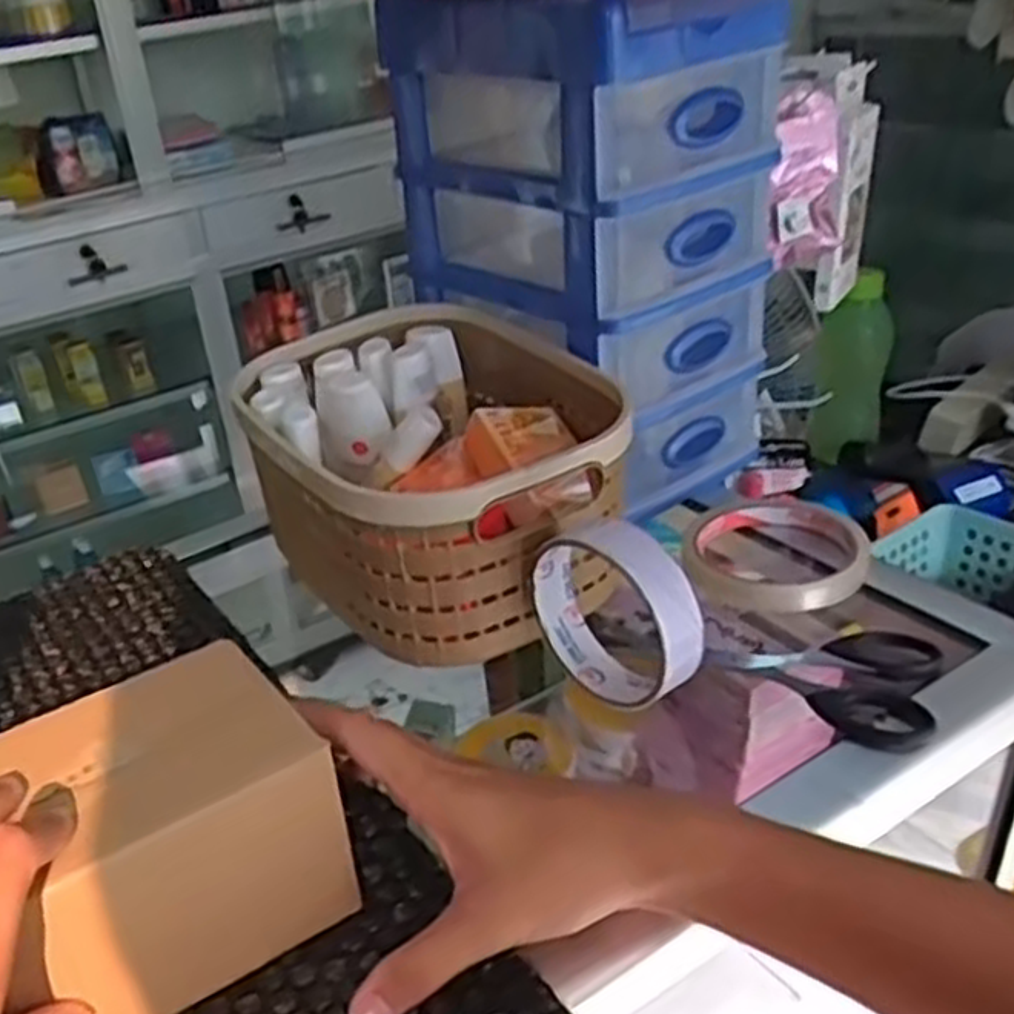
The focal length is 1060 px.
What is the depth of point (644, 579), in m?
0.45
